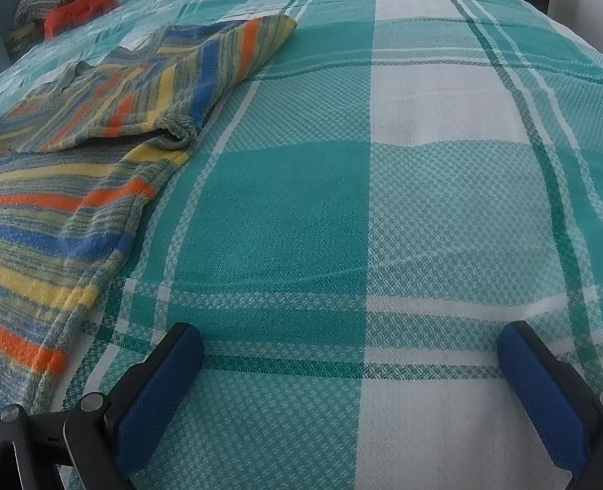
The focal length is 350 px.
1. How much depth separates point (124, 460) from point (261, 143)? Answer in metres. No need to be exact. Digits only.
0.10
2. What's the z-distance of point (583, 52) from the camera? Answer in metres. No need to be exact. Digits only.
0.17
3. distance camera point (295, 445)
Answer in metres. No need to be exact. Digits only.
0.08
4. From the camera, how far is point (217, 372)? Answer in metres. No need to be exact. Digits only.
0.10
